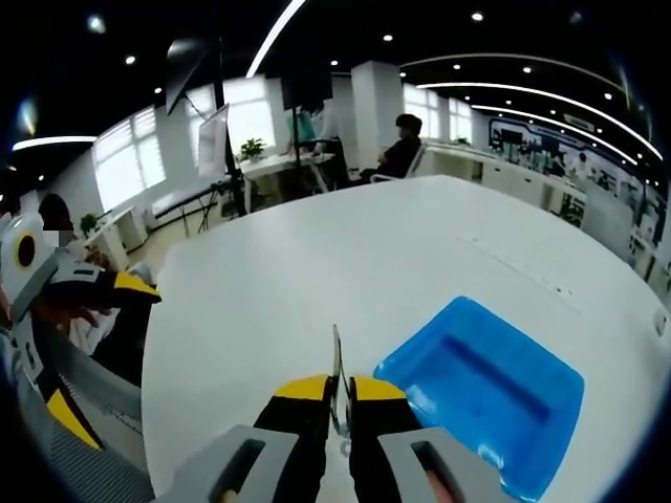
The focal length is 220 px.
what depth is the point at (266, 231) at
Use inches. 18.9 in
How much distance lies between the point at (485, 132) and the blue container at (482, 386), point to point? Use inches. 290.8 in
What's the range from the camera to the point at (230, 413)? Use inches. 6.1 in
